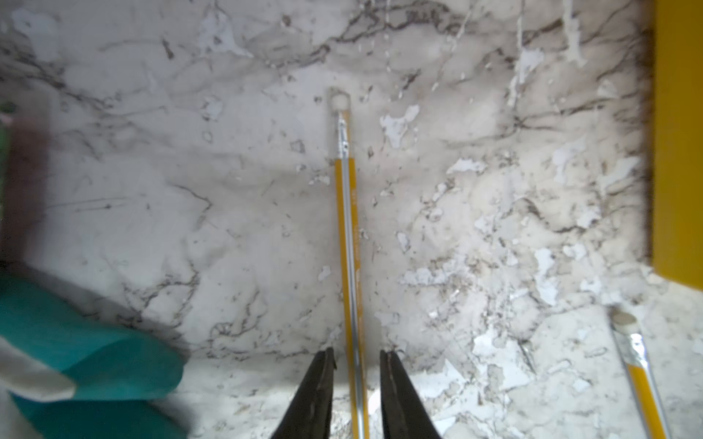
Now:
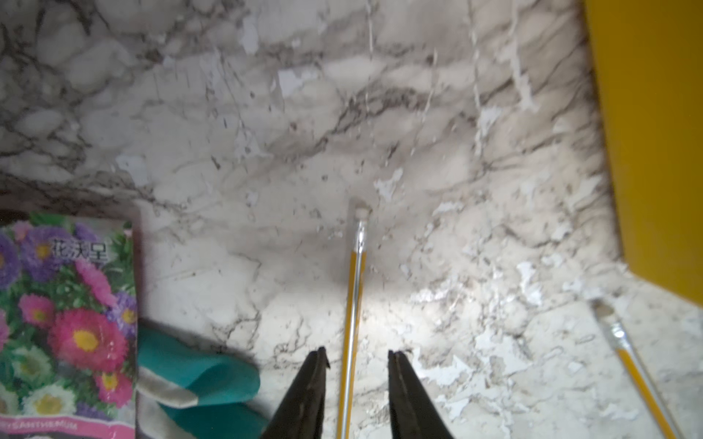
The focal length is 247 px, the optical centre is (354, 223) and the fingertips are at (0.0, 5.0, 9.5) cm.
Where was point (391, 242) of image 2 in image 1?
[390, 201]
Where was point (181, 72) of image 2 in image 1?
out of view
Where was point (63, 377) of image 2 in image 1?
out of view
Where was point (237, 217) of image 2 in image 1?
[187, 133]
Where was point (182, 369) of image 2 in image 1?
[60, 342]
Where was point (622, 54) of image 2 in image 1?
out of view
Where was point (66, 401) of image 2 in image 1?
out of view
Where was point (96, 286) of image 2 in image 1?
out of view
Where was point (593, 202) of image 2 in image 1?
[626, 187]
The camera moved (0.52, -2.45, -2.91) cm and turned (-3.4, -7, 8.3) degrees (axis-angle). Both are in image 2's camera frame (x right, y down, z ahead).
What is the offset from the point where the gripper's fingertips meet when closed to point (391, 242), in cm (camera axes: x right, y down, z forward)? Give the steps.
Same point in image 1: (390, 201)
Lens distortion: small
Corrected for the turn = (390, 201) rotated by (3.4, 7, -8.3) degrees = (417, 178)
Shift in y = 178 - 242 = -64 px
Pixels from centre = 178 - 223 = -45 px
Depth = (focal length * move down - pixels from centre * move ahead) / shift = (247 * (-2.45) - (-45) * (-2.91)) / (-64) = (-605.15 - 130.95) / (-64) = -736.1 / (-64) = 11.5 cm
Right of the camera = (x - centre x) * depth / focal length = (391 - 354) * 11.5 / 247 = 1.7 cm
Down from the camera = (y - centre y) * depth / focal length = (242 - 223) * 11.5 / 247 = 0.9 cm
From the fingertips = (right, down, depth) - fingertips = (1.7, 0.9, 11.5) - (0.0, 5.0, 9.5) = (1.7, -4.1, 2.0) cm
Would the fingertips close on that exact spot? no
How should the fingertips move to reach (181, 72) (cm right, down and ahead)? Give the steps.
Same point in image 1: out of view, so can't triangulate
Depth: about 10.9 cm
Right of the camera: about -7.7 cm
Down from the camera: about -6.3 cm
From the fingertips = (right, down, depth) - fingertips = (-7.7, -6.3, 10.9) - (0.0, 5.0, 9.5) = (-7.7, -11.3, 1.4) cm
Would the fingertips close on that exact spot? no
